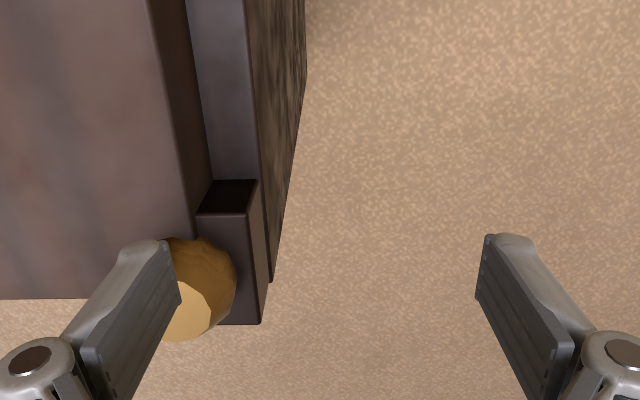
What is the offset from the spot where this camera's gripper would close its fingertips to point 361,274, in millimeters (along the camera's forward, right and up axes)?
(1045, 115, -187)

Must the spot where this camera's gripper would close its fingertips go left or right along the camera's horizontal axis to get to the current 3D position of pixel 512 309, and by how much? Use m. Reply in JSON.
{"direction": "right", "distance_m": 0.048}

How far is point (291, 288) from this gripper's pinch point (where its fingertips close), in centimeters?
109.9

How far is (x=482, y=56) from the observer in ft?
2.955

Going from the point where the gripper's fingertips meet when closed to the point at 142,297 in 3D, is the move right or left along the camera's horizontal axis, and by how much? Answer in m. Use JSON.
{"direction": "left", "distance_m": 0.049}

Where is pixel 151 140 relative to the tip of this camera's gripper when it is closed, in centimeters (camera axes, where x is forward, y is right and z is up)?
(2.6, -6.6, 4.4)

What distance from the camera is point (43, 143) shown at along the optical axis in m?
0.162

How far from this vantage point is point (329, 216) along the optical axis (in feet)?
3.581

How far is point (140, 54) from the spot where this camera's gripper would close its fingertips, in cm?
9.7

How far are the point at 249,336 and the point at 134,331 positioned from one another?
126.1 centimetres

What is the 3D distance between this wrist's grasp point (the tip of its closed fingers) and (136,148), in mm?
88

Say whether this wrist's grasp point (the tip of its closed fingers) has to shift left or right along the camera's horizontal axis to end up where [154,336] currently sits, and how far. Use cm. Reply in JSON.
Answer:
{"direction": "left", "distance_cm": 4.9}

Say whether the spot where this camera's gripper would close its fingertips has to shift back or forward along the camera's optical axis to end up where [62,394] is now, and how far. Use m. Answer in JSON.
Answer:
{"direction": "back", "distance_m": 0.053}

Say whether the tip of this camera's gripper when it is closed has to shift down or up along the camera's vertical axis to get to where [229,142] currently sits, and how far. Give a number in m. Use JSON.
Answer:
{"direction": "up", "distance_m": 0.049}

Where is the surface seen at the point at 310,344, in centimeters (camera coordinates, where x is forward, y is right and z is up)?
(131.0, -3.0, -45.0)

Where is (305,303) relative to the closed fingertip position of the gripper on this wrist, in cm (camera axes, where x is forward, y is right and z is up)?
(109.7, -4.4, -28.1)

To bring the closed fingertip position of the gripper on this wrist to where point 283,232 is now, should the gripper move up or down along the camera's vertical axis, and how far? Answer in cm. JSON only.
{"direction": "down", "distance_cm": 6.5}

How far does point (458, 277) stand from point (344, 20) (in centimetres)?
74.7

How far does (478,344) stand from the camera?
1.303 metres

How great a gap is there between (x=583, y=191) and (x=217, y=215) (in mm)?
1117
